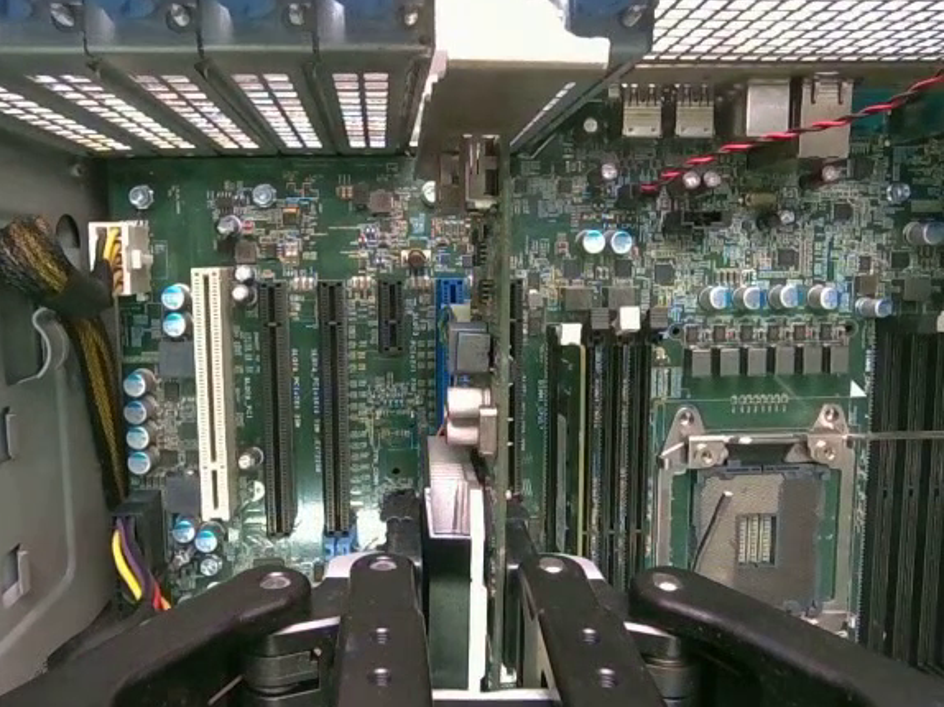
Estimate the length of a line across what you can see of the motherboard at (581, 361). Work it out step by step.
Physical size: about 27.6 cm
Edge pixels: (119, 336), (873, 377)
Apparent size = sqrt((873 - 119)^2 + (377 - 336)^2) = 755 px
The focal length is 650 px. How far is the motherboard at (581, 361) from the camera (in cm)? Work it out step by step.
Depth = focal length * physical size / apparent size = 650 * 27.6 / 755 = 23.8 cm
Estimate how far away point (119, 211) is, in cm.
22.2
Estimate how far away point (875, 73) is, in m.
0.20
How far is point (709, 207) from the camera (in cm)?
23.1
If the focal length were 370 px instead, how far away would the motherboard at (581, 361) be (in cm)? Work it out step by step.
Depth = focal length * physical size / apparent size = 370 * 27.6 / 755 = 13.5 cm
